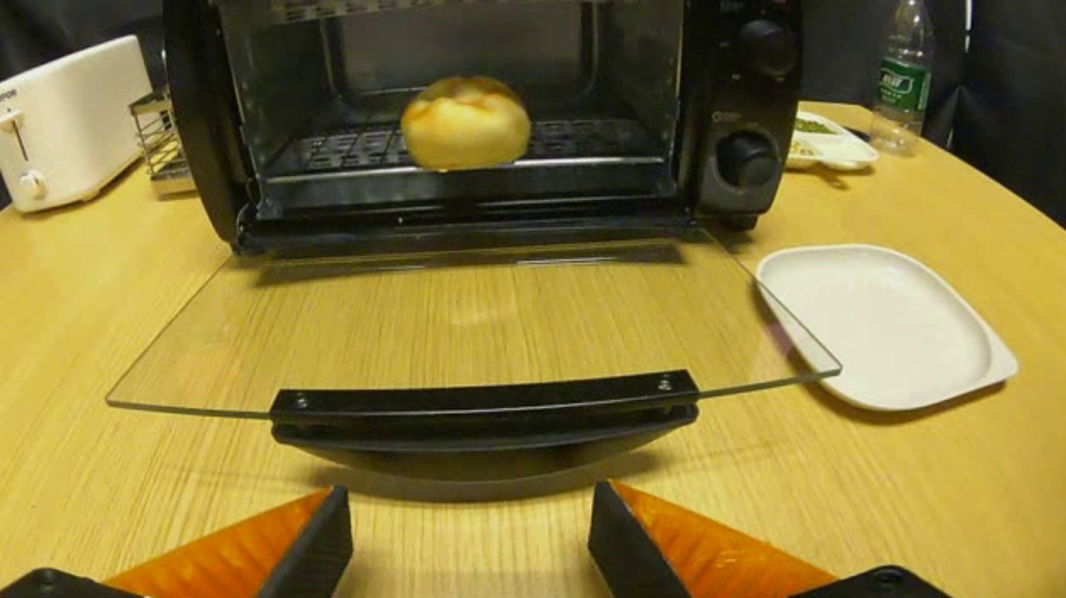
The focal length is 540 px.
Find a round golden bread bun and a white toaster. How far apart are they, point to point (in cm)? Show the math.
Round golden bread bun: at (465, 122), depth ≈ 25.2 cm
White toaster: at (65, 121), depth ≈ 35.1 cm
Difference in the image plane ≈ 36.0 cm
Depth difference = 35.1 − 25.2 = 9.9 cm
Straight-line distance = √(difference in the image plane² + depth difference²) = √(36.0² + 9.9²) = 37.3 cm
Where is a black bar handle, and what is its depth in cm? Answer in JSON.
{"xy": [485, 404], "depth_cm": 15.5}
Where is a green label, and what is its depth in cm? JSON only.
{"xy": [900, 90], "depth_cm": 37.8}
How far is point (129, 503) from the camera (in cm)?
16.3
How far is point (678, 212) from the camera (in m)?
0.286
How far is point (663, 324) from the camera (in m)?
0.246
